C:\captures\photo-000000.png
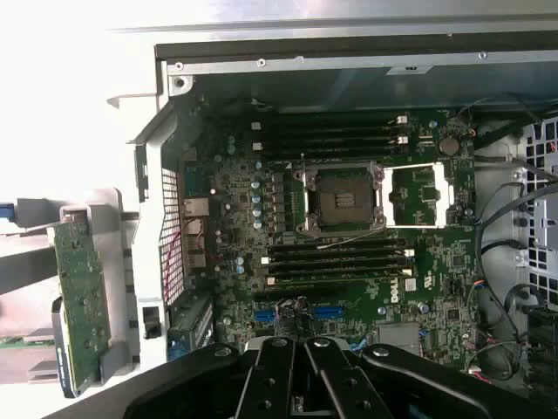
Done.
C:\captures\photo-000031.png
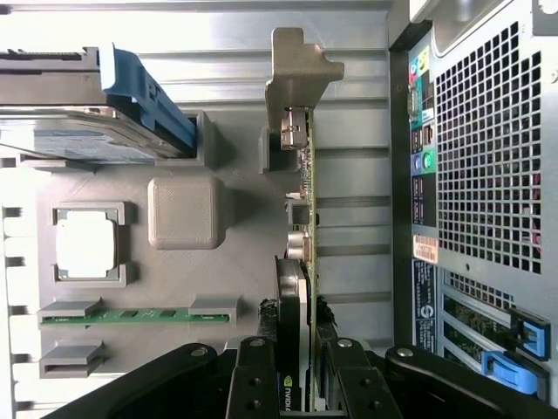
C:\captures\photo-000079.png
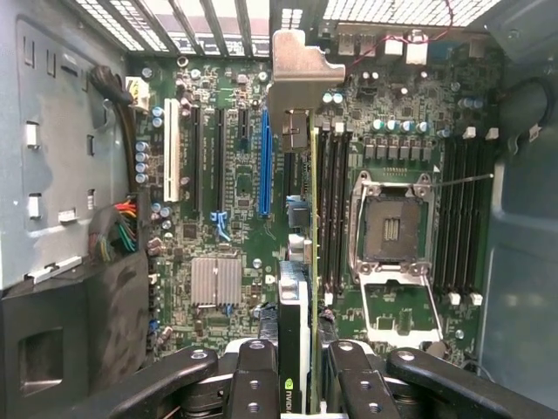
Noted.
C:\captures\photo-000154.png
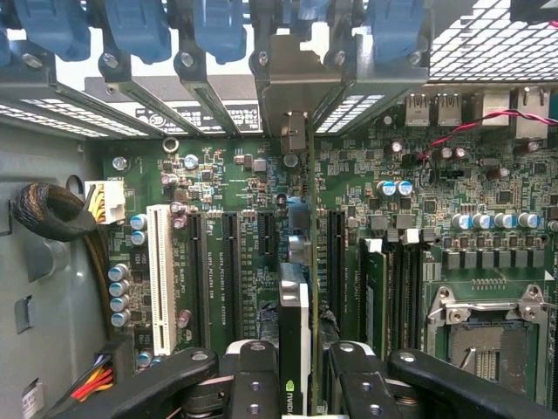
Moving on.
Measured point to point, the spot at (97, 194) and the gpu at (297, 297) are 4.6 inches apart.
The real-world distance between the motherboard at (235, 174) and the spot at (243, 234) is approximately 1.4 inches.
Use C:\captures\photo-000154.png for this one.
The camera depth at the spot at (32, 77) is 3.6 inches.
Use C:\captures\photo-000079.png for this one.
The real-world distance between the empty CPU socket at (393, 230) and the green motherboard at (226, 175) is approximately 6.3 inches.
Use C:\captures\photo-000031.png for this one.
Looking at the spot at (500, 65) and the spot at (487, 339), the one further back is the spot at (487, 339).
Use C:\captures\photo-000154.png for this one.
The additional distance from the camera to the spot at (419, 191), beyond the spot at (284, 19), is 4.6 inches.
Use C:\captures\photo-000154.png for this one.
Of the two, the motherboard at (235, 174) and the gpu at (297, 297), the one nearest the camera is the gpu.
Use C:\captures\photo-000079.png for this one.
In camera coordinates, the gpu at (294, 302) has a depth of 4.9 inches.
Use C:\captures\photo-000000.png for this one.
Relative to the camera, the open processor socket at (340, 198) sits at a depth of 14.1 inches.
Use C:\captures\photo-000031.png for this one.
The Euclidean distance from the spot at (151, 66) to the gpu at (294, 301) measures 9.2 inches.
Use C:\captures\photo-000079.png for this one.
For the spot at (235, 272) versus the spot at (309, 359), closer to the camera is the spot at (309, 359).
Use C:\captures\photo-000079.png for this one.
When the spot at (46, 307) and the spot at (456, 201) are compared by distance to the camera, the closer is the spot at (46, 307).
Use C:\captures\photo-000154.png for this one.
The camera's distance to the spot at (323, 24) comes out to 3.6 inches.
